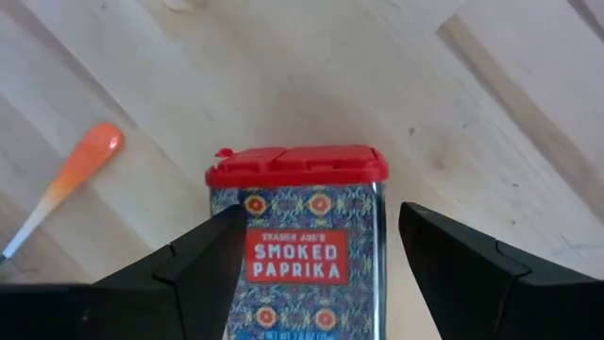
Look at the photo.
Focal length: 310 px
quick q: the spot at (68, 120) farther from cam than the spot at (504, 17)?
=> yes
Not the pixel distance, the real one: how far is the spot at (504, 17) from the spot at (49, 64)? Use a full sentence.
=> The Euclidean distance from the spot at (504, 17) to the spot at (49, 64) measures 21.8 centimeters.
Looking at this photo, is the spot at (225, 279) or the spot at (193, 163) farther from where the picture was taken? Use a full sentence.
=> Ranking the spot at (225, 279) and the spot at (193, 163) by depth, the farther comes out as the spot at (193, 163).
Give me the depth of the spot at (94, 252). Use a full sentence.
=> The z-distance from the camera to the spot at (94, 252) is 17.6 centimeters.
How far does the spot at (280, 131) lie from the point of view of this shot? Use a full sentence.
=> The distance from the camera to the spot at (280, 131) comes out to 14.8 centimeters.
